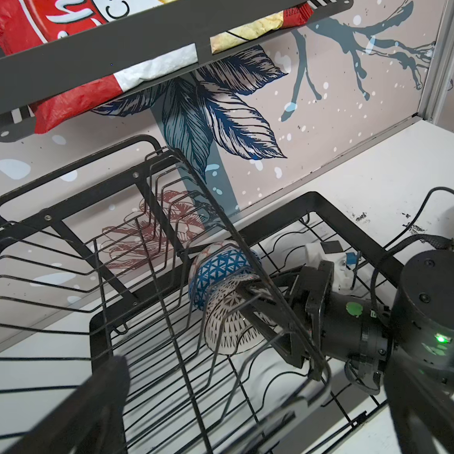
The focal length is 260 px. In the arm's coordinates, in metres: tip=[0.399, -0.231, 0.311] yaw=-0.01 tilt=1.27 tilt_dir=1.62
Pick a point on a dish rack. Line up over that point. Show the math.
Dish rack: at (212, 411)
Spot straight below the gripper: below the image
Gap right in the image ≈ -0.096 m
Gap up in the image ≈ 0.045 m
Image right, in the arm's axes = (cos(yaw), sin(yaw)) = (cos(-0.01), sin(-0.01)) = (1.000, -0.010)
Image up, in the arm's axes = (-sin(yaw), cos(yaw)) = (0.010, 1.000)
Move = gap right × image right + gap up × image up = -0.096 × (1.000, -0.010) + 0.045 × (0.010, 1.000) = (-0.096, 0.046) m
New position = tip + move = (0.399, -0.231) + (-0.096, 0.046) = (0.303, -0.185) m
Distance to move = √((-0.096)² + 0.046²) = 0.106 m
Lined up before the move (within 0.02 m)? 0.106 ≥ 0.02, so no
